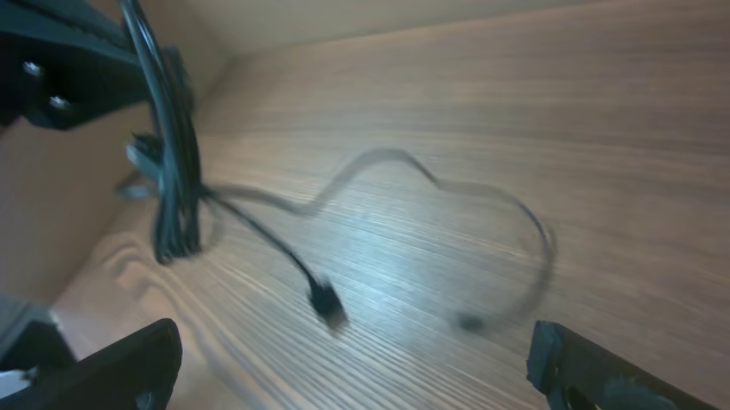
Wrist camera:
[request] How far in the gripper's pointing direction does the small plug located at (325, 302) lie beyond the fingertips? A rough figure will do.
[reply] 296 mm
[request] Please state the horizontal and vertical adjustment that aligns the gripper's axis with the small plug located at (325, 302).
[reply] left: 46 mm / down: 231 mm
